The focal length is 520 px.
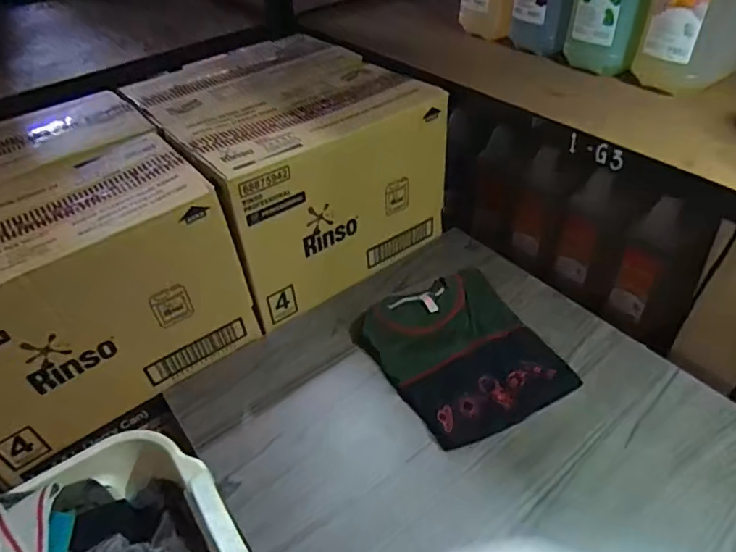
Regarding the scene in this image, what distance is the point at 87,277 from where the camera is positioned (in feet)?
1.966

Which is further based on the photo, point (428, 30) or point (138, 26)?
point (138, 26)

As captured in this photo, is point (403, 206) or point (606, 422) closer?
point (606, 422)

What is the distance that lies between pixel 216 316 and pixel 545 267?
73.9 cm

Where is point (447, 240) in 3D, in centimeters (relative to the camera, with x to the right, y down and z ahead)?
(14.9, -6.6, 97.0)

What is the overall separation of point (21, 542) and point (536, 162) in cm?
101.3

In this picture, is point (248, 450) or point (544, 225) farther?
point (544, 225)

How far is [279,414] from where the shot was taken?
2.386ft

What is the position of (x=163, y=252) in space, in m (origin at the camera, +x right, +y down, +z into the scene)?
(-0.256, -0.029, 0.645)

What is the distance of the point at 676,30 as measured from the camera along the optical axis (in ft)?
2.339

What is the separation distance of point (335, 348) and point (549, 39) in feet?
2.075

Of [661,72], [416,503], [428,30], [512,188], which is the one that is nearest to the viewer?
[416,503]

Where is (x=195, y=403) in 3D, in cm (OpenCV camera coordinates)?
(-25.1, 18.5, 74.9)

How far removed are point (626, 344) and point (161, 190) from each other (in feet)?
2.271

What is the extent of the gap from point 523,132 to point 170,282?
2.389 ft

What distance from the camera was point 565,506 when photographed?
612 mm

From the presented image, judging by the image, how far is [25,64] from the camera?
3.477 ft

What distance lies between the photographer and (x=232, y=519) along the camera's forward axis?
23.46 inches

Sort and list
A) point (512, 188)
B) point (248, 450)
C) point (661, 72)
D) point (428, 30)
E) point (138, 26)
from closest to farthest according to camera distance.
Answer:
point (248, 450), point (661, 72), point (428, 30), point (512, 188), point (138, 26)

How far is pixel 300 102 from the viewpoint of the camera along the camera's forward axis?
2.702ft

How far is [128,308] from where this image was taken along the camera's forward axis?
66.1 cm

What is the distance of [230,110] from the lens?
0.813 m

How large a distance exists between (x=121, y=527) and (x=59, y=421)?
6.42 inches
